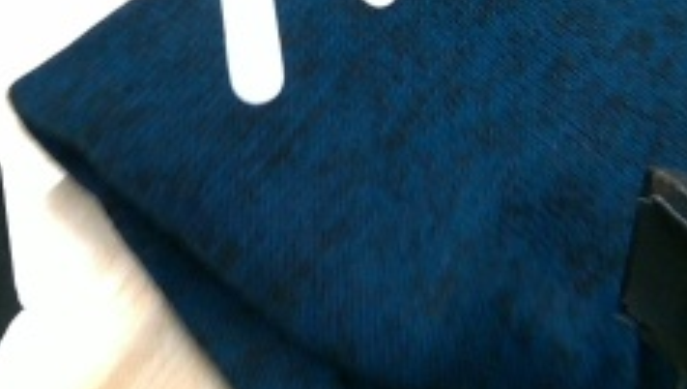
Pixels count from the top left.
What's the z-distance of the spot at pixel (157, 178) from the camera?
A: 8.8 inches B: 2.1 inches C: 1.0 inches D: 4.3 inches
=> D
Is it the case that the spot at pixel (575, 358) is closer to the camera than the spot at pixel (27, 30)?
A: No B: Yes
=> B
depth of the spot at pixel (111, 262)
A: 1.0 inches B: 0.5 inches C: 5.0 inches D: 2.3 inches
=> C
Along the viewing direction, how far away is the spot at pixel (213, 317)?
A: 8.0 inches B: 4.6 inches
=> B
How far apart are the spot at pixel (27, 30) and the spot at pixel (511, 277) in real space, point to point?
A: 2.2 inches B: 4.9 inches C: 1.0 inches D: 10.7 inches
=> B
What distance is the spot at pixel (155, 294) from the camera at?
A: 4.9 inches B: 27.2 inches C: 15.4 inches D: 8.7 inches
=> A
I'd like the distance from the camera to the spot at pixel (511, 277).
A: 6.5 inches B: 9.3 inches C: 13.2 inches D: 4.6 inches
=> D
